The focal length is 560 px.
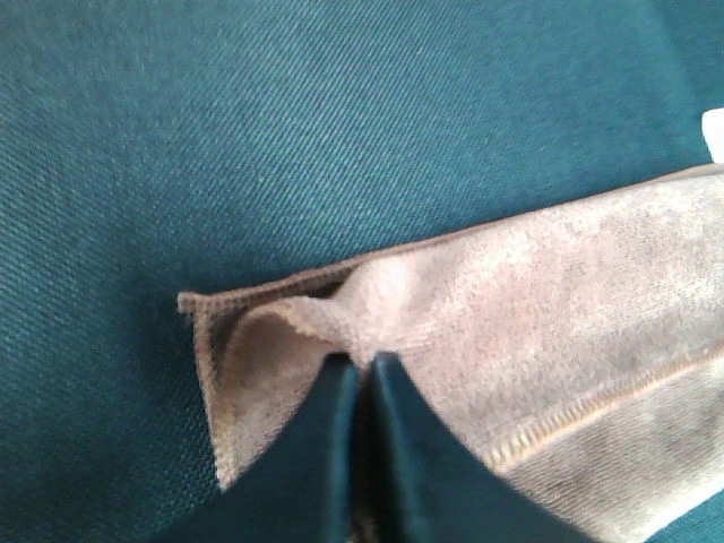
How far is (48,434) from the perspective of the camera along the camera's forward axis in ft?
0.501

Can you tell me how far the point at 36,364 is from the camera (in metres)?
0.156

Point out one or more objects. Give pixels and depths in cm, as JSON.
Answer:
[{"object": "white tag", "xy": [715, 134], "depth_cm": 27.3}]

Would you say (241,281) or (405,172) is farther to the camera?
(405,172)

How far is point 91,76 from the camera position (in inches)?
7.06

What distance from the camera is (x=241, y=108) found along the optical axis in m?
0.194

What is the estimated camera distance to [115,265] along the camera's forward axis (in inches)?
6.64

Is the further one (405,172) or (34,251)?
(405,172)

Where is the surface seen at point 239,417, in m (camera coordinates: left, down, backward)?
(0.035, 0.050, -0.162)

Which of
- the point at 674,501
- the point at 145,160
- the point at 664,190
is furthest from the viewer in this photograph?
the point at 664,190

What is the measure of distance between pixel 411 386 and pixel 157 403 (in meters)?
0.095

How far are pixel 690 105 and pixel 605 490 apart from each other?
0.620 ft

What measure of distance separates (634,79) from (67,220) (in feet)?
0.813

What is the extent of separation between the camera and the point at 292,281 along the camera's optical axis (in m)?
0.181

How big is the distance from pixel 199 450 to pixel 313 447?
9.8 cm

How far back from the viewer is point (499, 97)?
23.5 cm

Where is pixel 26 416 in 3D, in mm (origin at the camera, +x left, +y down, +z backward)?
(90, 46, -152)

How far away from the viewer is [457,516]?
0.063 m
